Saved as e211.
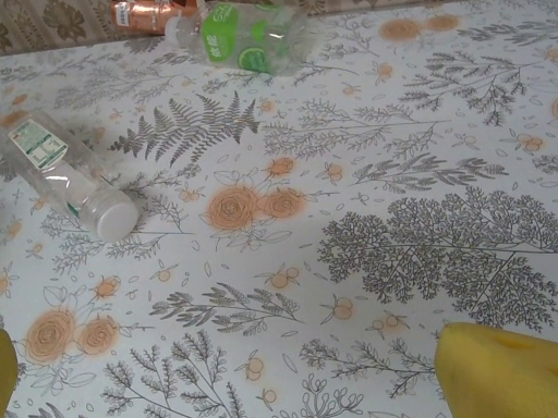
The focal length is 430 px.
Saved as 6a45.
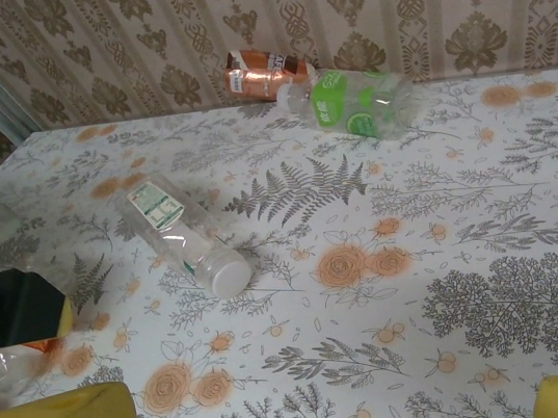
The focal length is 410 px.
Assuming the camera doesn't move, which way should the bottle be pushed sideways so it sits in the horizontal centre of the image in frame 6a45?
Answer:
Right.
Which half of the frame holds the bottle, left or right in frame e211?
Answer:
Left.
